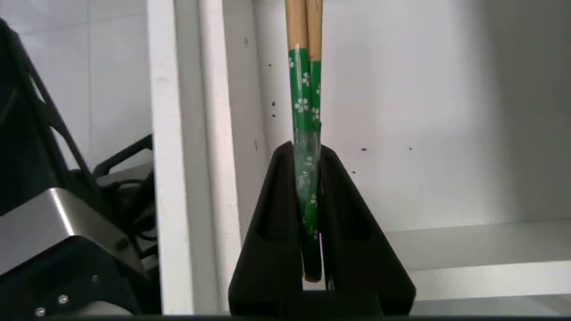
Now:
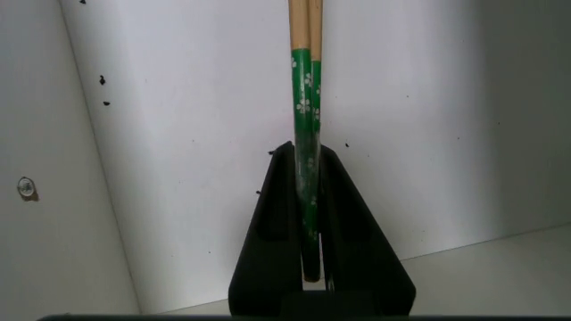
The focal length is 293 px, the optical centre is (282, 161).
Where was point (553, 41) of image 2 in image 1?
[554, 94]
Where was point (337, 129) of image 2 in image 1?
[403, 140]
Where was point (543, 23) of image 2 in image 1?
[546, 83]
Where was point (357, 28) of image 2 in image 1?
[418, 82]
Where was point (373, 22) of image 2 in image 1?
[428, 79]
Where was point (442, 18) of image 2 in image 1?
[474, 78]
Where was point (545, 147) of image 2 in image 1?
[553, 163]
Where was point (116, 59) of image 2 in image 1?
[279, 93]
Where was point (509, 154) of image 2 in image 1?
[525, 165]
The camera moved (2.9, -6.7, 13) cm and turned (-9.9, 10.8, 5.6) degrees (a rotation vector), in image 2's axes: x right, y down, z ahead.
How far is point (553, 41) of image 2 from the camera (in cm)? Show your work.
In image 1: (554, 94)
Lens distortion: too large to triangulate
Depth ≈ 19.3 cm
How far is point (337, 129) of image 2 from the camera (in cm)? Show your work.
In image 1: (403, 140)
Lens distortion: small
Without the rotation = (403, 140) rotated by (9.9, -10.8, -5.6) degrees = (340, 82)
Parallax in y = 82 − 129 = -47 px
Pixels from centre = 82 − 161 = -79 px
Depth = (focal length × move down − pixels from centre × move ahead) ÷ parallax = (293 × (-6.7) − (-79) × 13) ÷ (-47) = (-1963.1 − (-1027)) ÷ (-47) = -936.1 ÷ (-47) = 19.9 cm
